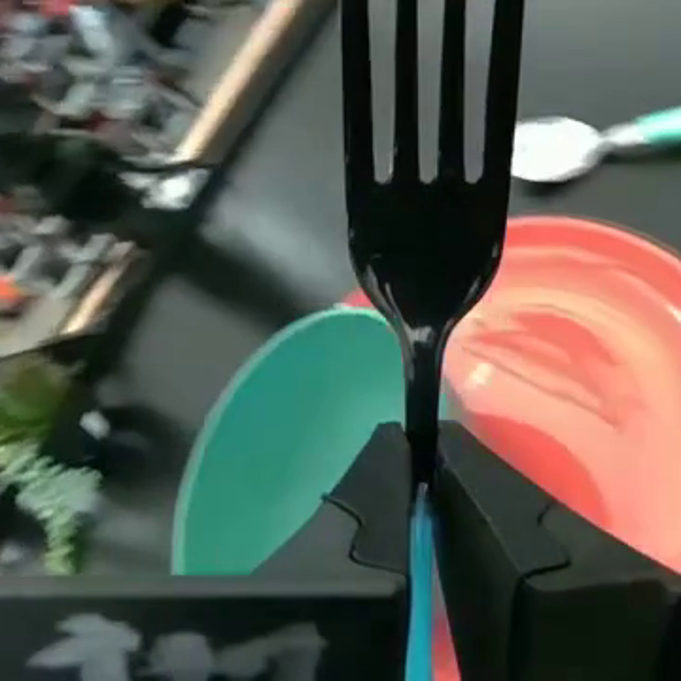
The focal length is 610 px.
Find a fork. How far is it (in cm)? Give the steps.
Pixel: (424, 226)
Endpoints: (349, 243), (502, 243)
Apparent size = 502 - 349 = 153 px
Actual size ≈ 2.5 cm
Depth = focal length × actual size / apparent size = 610 × 2.5 / 153 = 10.0 cm
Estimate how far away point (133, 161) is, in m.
0.640
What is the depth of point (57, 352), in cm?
63.1
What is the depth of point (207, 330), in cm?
52.3
